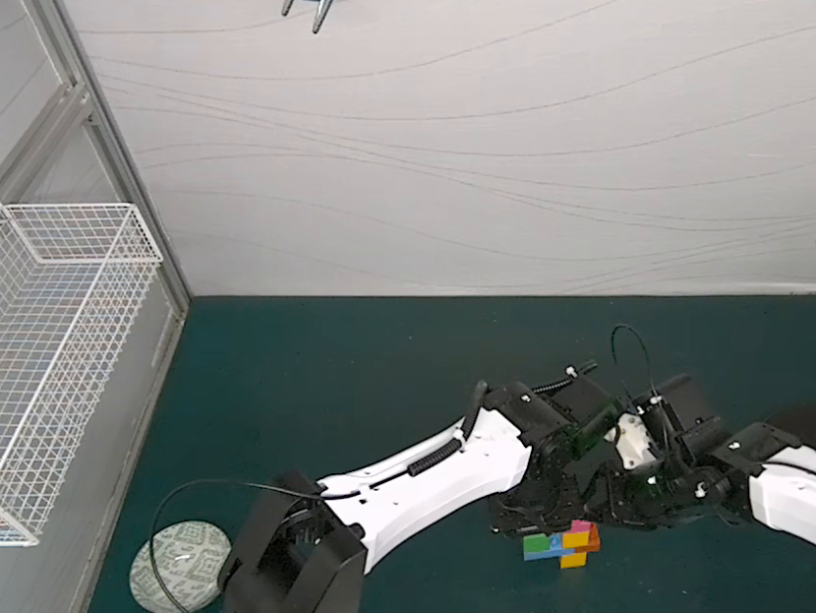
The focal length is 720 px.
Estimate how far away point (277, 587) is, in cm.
50.9
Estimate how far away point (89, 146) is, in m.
1.00
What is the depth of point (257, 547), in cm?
51.3
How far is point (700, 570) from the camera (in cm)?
92.9
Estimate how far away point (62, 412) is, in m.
0.64
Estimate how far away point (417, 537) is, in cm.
56.1
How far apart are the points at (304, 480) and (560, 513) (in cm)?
33.7
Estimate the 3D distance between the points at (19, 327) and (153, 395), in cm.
40.0
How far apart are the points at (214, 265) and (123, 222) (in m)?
0.48
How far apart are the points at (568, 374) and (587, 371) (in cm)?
2.3
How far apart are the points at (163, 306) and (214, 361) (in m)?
0.17
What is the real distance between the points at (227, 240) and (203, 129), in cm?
20.7
